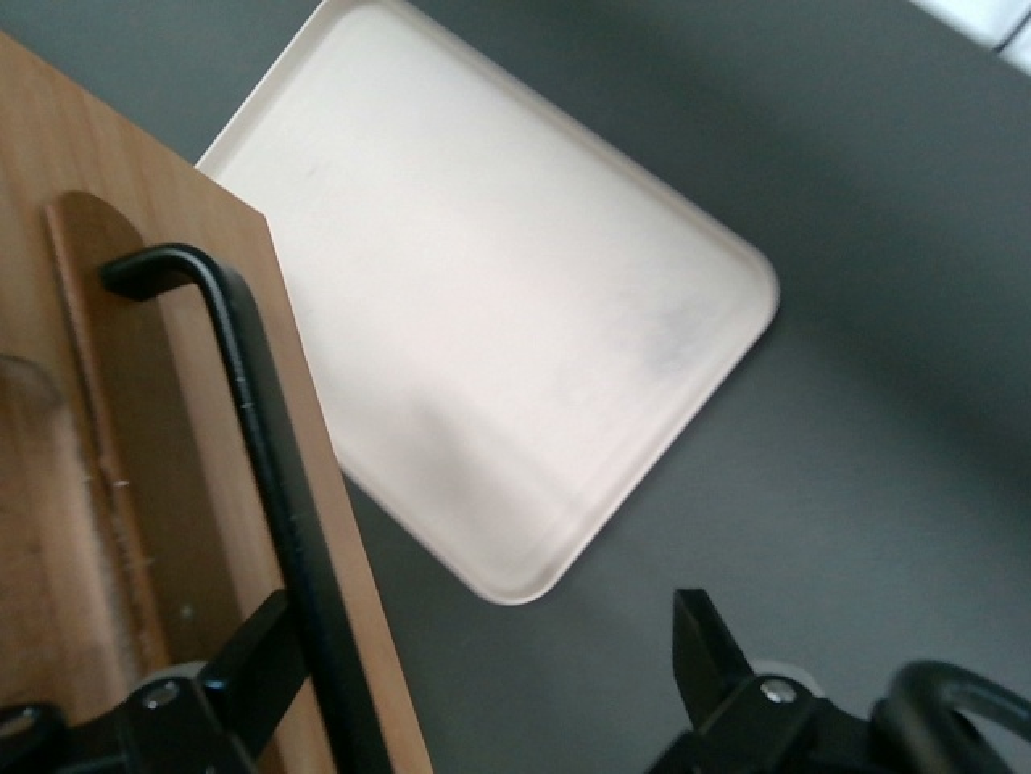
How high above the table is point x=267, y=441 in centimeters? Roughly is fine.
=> Its height is 28 centimetres.
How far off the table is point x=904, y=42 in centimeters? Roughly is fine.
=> Its height is 0 centimetres.
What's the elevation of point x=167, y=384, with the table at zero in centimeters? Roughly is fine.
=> It's 25 centimetres up.
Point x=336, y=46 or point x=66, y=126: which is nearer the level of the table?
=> It's point x=336, y=46.
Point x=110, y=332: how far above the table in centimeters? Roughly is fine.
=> Its height is 27 centimetres.
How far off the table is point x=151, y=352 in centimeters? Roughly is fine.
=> Its height is 26 centimetres.
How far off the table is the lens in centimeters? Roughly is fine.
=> The camera is at 40 centimetres.
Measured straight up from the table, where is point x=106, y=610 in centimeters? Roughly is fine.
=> It's 28 centimetres up.
